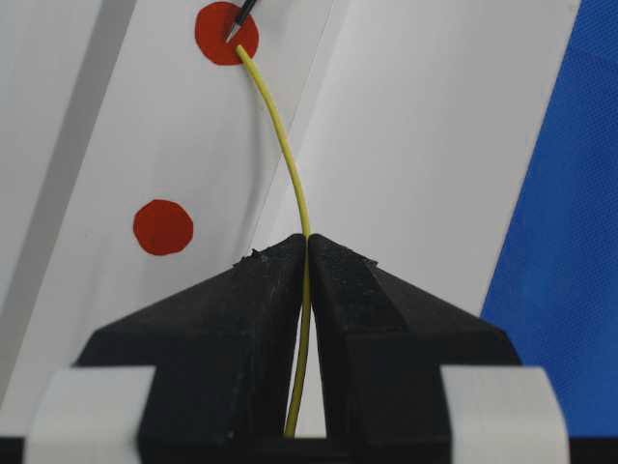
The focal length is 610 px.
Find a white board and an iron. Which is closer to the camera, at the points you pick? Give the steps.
White board: pixel (415, 126), depth ≈ 20.9 cm
Iron: pixel (238, 20), depth ≈ 17.0 cm
Compare the depths: 17.0 < 20.9
Closer: iron
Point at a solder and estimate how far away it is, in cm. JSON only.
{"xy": [280, 135], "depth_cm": 17.8}
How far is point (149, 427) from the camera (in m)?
0.063
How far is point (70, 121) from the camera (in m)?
0.193
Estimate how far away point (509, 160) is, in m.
0.215
